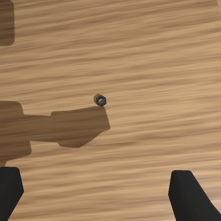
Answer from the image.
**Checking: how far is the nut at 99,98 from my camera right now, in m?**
Its depth is about 0.201 m.

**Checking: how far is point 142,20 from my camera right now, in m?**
Its depth is about 0.222 m.

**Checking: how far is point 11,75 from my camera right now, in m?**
Its depth is about 0.224 m.

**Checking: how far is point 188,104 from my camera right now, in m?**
Its depth is about 0.191 m.

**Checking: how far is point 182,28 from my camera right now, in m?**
Its depth is about 0.213 m.

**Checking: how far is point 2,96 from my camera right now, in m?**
Its depth is about 0.218 m.

